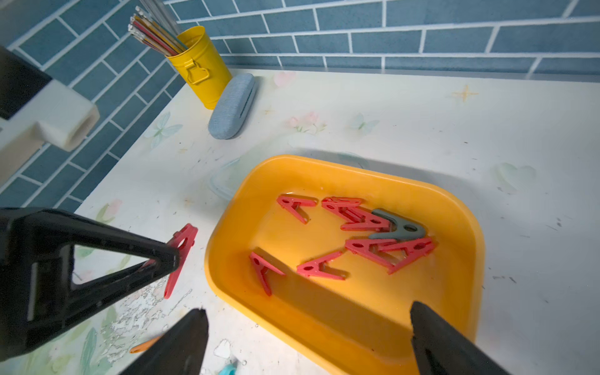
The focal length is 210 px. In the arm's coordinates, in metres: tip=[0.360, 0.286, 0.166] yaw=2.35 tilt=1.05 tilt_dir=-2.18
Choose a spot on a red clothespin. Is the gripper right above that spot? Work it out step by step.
Red clothespin: pixel (261, 264)
Going straight down, the gripper lands at: (346, 327)
Error right in the image ≈ -0.099 m
Error up in the image ≈ 0.062 m
Image right, in the arm's axes = (cos(yaw), sin(yaw)) = (cos(2.35), sin(2.35)) = (-0.703, 0.711)
Image up, in the arm's axes = (-sin(yaw), cos(yaw)) = (-0.711, -0.703)
Move = error right × image right + error up × image up = -0.099 × (-0.703, 0.711) + 0.062 × (-0.711, -0.703) = (0.026, -0.114) m
New position = tip + move = (0.360, 0.286) + (0.026, -0.114) = (0.386, 0.172) m
Distance to move = √(0.026² + (-0.114)²) = 0.117 m
Lined up (within 0.02 m)? 0.117 ≥ 0.02, so no
